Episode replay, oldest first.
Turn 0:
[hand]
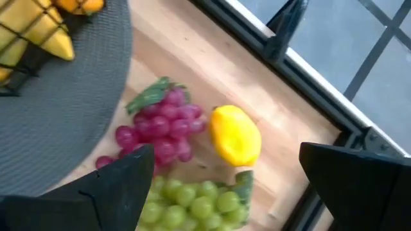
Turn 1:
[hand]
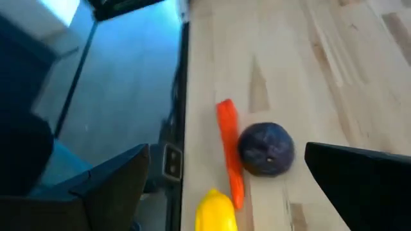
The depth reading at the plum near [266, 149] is 22.3 centimetres.
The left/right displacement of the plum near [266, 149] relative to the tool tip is 5.0 centimetres right.
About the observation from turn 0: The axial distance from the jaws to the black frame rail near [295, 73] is 16.4 centimetres.
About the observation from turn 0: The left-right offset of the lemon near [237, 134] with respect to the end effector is 1.6 centimetres right.
